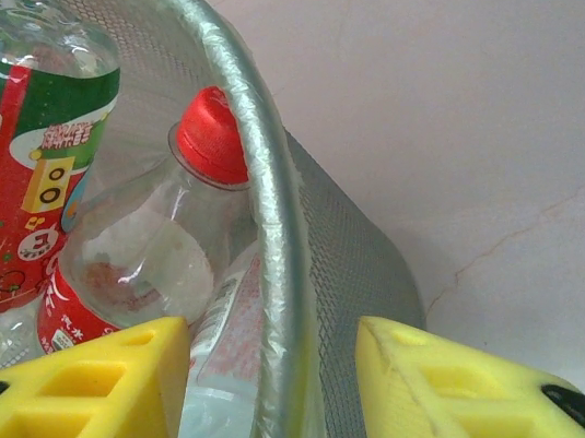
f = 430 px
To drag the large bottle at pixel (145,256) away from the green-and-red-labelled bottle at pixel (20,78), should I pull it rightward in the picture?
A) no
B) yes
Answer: B
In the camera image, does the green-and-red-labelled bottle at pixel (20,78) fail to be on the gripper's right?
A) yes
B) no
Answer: A
